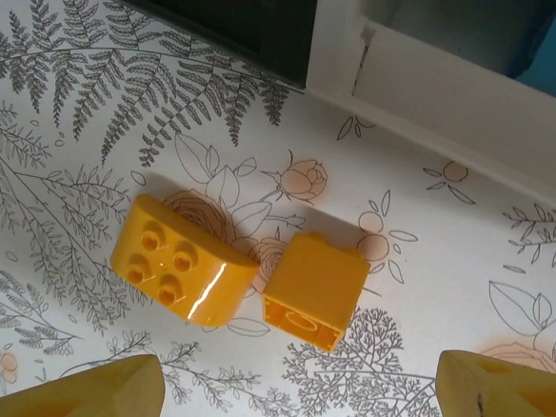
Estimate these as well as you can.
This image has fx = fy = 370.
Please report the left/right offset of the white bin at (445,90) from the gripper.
3.9 centimetres right
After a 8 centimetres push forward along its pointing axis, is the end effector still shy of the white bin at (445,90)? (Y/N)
N
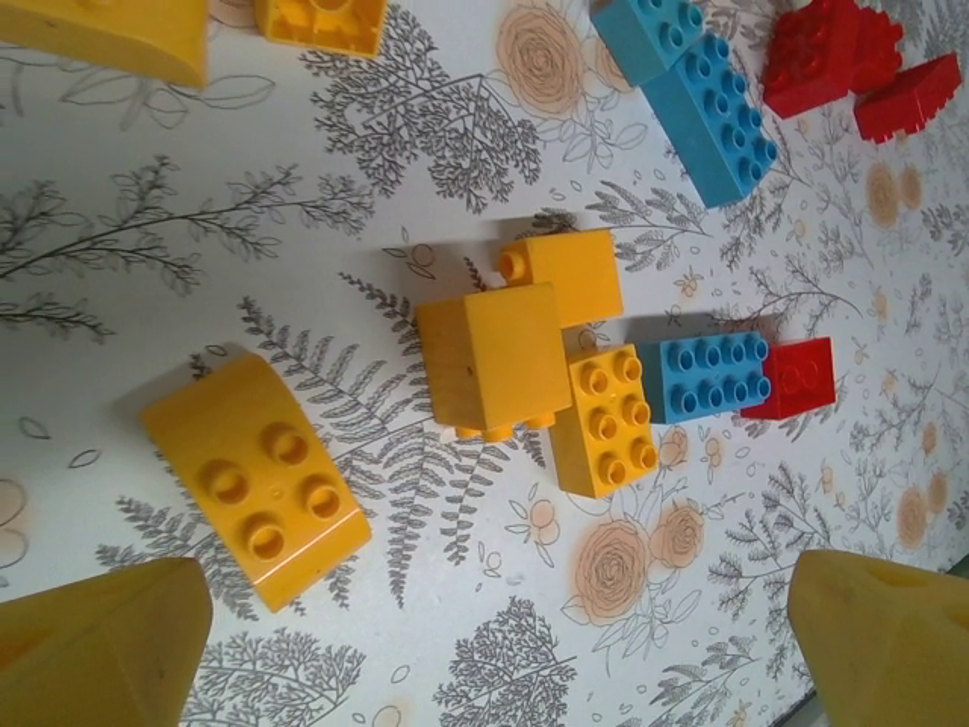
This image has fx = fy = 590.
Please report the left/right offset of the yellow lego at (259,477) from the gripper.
5.8 centimetres left
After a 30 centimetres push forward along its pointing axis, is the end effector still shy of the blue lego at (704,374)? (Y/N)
N
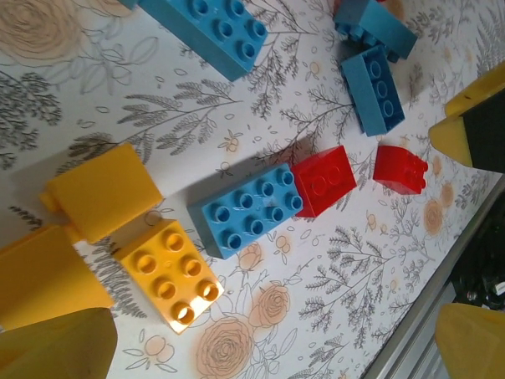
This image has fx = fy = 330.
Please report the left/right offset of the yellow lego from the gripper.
4.9 centimetres left
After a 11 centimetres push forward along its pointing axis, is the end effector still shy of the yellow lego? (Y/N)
N
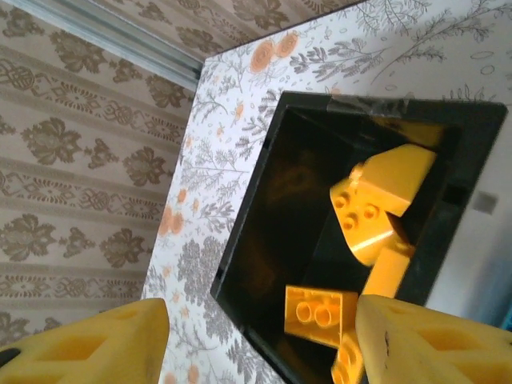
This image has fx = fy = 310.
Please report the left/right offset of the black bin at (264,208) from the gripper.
0.4 centimetres right
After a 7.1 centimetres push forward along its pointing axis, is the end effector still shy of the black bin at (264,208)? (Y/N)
Y
